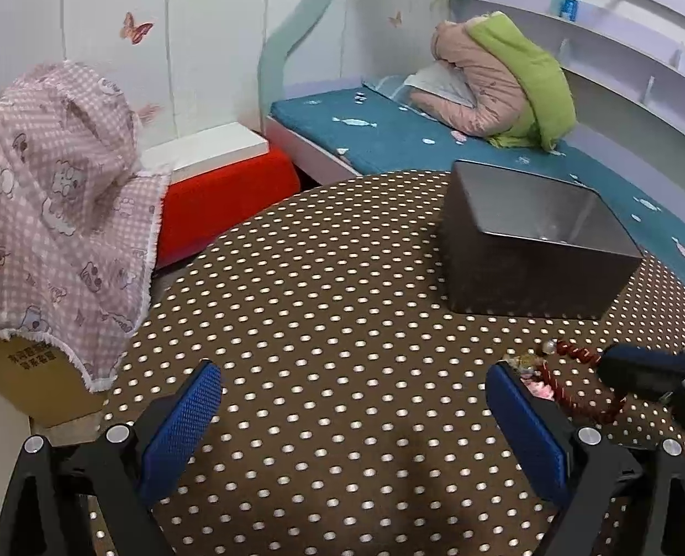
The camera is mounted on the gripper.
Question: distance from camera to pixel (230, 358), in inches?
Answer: 7.4 inches

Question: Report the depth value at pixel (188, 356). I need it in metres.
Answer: 0.186 metres

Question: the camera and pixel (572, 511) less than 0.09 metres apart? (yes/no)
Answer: Yes

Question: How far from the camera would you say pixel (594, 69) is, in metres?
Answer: 1.005 metres

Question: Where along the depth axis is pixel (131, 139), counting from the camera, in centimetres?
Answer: 82.2 centimetres

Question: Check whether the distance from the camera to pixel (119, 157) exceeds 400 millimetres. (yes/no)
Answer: Yes

